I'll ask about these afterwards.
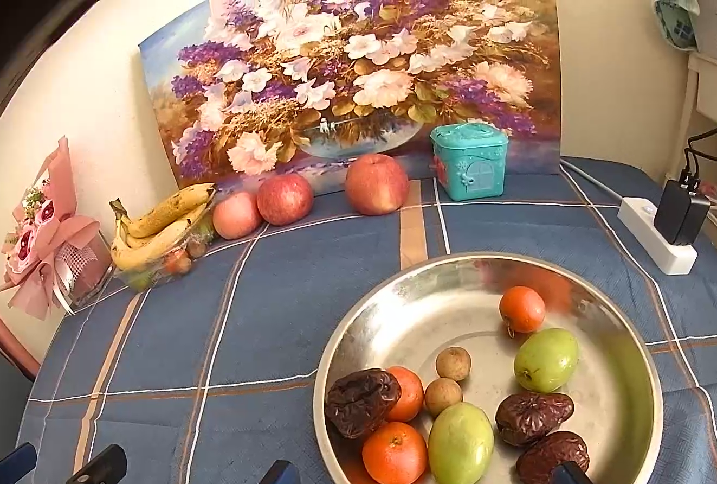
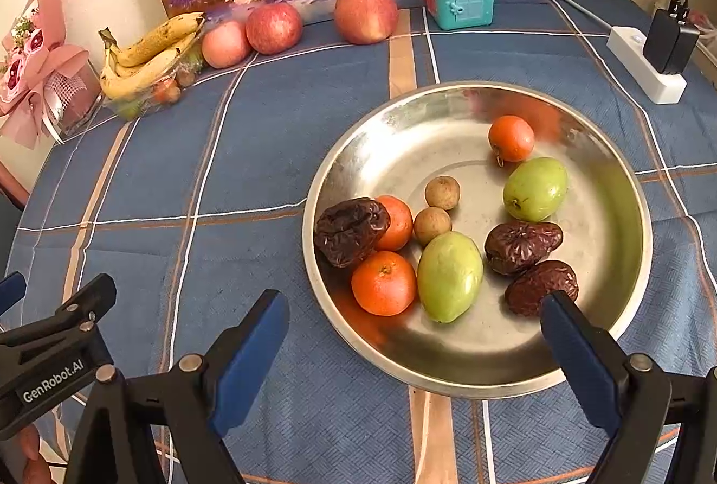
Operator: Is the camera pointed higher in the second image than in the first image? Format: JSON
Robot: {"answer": "no"}
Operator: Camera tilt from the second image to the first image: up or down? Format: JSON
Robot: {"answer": "up"}
